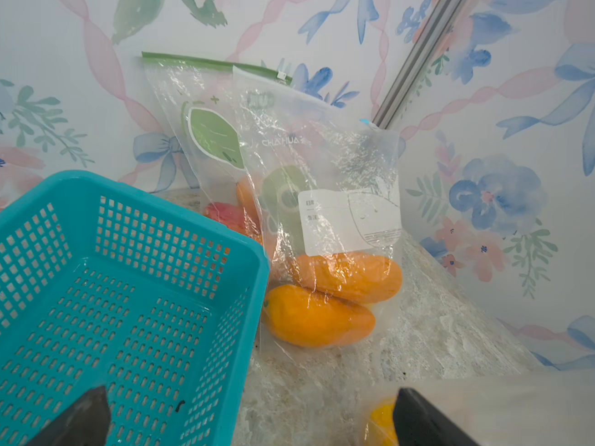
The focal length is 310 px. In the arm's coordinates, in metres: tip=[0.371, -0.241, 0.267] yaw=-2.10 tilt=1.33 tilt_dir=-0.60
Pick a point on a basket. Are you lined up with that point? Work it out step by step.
Basket: pixel (78, 183)
Where the gripper would land if it went straight down: below the image
Offset right in the image ~ -0.165 m
Offset up in the image ~ 0.256 m
Image right, in the arm's axes = (cos(yaw), sin(yaw)) = (cos(-2.10), sin(-2.10)) = (-0.505, -0.863)
Image up, in the arm's axes = (-sin(yaw), cos(yaw)) = (0.863, -0.505)
Move = offset right * image right + offset up * image up = -0.165 * (-0.505, -0.863) + 0.256 * (0.863, -0.505) = (0.304, 0.013) m
New position = tip + move = (0.371, -0.241) + (0.304, 0.013) = (0.675, -0.228) m
Length of the move = sqrt(0.304**2 + 0.013**2) = 0.304 m
Lined up (within 0.02 m)? 0.304 >= 0.02, so no
